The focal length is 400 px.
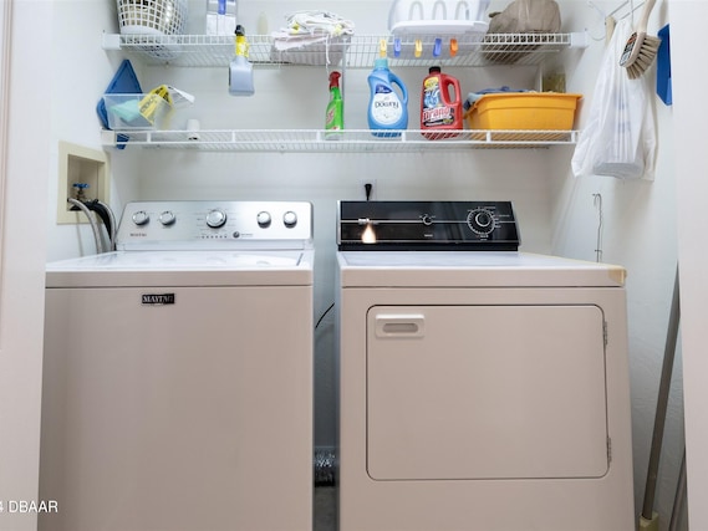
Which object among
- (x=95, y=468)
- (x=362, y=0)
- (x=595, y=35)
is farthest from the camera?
(x=362, y=0)

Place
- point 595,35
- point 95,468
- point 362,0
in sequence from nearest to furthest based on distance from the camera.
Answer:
point 95,468 → point 595,35 → point 362,0

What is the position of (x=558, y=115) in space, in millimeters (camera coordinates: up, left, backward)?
(612, -831, -1606)

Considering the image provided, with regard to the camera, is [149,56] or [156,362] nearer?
[156,362]

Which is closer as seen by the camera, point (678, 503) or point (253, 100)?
point (678, 503)

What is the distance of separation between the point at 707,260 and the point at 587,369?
37 centimetres

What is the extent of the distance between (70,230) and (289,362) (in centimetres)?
106

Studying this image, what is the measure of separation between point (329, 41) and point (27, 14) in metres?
1.08

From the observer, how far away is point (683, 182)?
790 mm

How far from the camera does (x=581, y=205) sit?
5.40ft

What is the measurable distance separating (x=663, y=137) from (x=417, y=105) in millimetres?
1042

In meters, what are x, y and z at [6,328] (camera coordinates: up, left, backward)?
(-0.12, 0.63, -0.73)

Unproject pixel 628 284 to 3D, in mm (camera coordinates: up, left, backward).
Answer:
(-66, -965, -1384)

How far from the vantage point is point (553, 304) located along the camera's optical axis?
0.98 metres

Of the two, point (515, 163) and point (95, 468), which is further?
point (515, 163)

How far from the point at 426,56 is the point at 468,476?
5.38 ft

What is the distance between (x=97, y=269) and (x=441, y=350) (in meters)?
0.85

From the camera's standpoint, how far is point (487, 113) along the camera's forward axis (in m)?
1.63

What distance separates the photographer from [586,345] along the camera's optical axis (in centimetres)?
97

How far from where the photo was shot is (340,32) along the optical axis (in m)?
1.56

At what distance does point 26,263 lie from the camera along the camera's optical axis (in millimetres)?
771

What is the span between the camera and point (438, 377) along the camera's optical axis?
3.17ft

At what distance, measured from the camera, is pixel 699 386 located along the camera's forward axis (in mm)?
774
